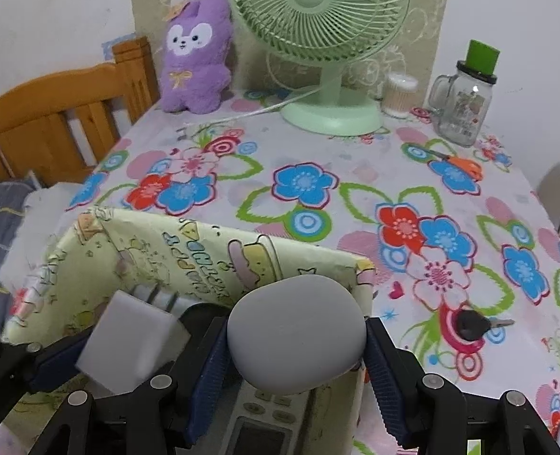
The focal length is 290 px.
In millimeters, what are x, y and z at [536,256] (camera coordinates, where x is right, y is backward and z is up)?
(323, -264, -29)

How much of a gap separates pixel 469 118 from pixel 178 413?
0.517 meters

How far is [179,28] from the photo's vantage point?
0.402 meters

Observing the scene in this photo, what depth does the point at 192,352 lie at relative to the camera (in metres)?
0.089

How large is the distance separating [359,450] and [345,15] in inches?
15.91

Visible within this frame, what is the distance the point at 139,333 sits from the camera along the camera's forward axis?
0.370 feet

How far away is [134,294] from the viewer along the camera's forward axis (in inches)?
9.00

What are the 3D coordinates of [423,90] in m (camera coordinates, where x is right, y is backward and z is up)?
(0.282, -0.496, 0.284)

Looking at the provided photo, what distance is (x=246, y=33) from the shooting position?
466 mm

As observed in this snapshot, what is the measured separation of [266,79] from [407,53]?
0.283m

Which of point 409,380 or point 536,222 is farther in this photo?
point 536,222

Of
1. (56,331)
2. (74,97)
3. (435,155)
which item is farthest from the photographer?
(74,97)

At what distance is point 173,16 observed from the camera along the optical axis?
401mm

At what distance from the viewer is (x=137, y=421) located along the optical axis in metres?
0.056

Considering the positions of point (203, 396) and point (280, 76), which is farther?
point (280, 76)

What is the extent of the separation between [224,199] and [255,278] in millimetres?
168

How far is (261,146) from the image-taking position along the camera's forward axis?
39.8cm

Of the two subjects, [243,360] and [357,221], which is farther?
[357,221]

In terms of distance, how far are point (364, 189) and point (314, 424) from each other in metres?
0.267

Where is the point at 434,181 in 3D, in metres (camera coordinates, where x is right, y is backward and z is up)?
(0.204, -0.350, 0.064)

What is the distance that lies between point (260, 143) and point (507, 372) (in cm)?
40.5

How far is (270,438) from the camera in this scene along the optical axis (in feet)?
0.468

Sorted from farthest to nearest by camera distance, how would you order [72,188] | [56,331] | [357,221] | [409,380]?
[72,188]
[357,221]
[56,331]
[409,380]
